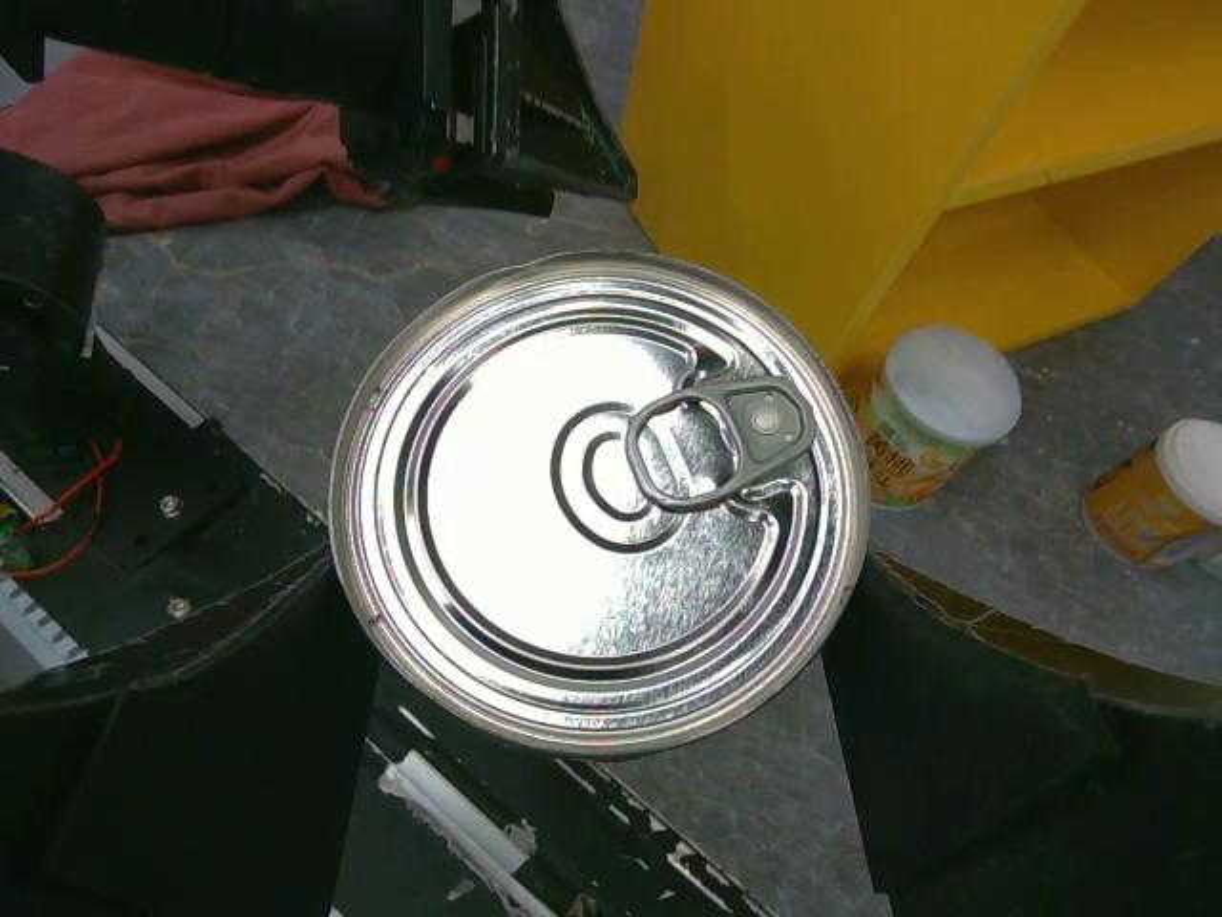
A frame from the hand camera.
Input: Sorting detections by x ascending, would the pale lid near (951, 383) come after or before an object sitting exactly at the image centre? Answer in JSON.
Output: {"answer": "after"}
Input: Using clock directions with 12 straight ahead, is the pale lid nearer 9 o'clock or 3 o'clock for someone behind the camera facing the same way? Answer in JSON.
Output: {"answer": "3 o'clock"}
